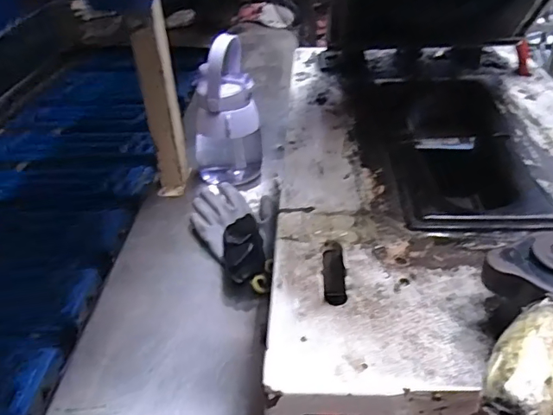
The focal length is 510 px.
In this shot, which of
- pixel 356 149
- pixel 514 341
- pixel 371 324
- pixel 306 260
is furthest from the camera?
pixel 356 149

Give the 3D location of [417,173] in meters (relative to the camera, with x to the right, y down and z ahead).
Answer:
(0.151, -0.036, 0.537)

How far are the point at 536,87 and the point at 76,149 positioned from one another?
88.4 cm

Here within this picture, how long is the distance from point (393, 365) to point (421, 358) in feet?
0.067

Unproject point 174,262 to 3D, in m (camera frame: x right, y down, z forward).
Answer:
(-0.137, 0.074, 0.686)

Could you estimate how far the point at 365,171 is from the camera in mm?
563

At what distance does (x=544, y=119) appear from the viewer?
65.2cm

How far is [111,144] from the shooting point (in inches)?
41.88

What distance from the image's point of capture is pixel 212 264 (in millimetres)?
686

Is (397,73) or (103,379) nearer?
(103,379)

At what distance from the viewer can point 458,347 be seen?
1.167 feet

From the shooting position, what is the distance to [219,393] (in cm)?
51.3

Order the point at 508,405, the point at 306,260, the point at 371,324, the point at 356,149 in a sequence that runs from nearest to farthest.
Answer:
1. the point at 508,405
2. the point at 371,324
3. the point at 306,260
4. the point at 356,149

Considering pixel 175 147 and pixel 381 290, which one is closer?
pixel 381 290

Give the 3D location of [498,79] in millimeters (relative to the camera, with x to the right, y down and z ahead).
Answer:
(344, -199, 778)

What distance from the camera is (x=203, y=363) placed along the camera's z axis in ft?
1.780

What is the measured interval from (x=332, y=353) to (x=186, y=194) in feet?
1.688

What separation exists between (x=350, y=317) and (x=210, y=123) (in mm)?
476

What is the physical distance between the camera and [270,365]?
353mm

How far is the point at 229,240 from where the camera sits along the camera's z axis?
2.263 ft

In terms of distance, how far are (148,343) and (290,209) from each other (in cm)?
22.1

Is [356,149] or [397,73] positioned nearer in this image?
[356,149]

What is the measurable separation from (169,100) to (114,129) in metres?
0.401
